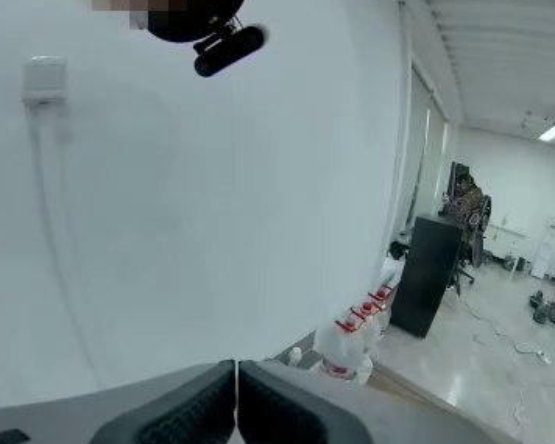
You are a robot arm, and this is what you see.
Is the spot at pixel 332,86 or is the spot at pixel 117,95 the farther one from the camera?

the spot at pixel 332,86

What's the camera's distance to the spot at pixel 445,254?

1767 millimetres

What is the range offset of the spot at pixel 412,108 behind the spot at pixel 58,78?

2188 millimetres

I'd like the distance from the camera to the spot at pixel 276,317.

1022 millimetres

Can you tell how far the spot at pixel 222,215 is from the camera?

683 millimetres

